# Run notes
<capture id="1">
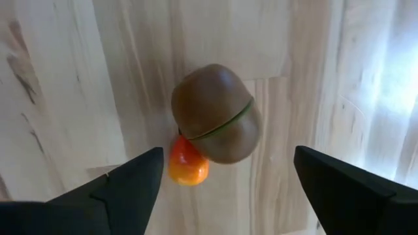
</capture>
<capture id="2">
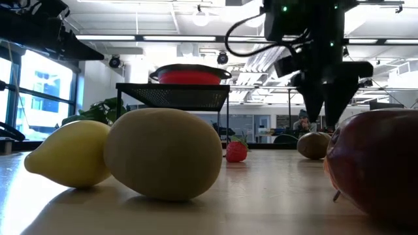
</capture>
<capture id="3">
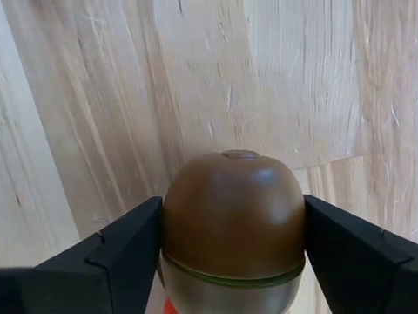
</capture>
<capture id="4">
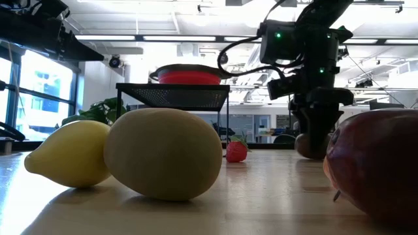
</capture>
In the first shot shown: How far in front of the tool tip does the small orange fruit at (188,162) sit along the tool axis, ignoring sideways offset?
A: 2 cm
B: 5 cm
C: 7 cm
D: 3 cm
D: 3 cm

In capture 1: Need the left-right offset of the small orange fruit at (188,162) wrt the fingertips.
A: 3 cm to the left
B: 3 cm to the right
A: 3 cm to the left

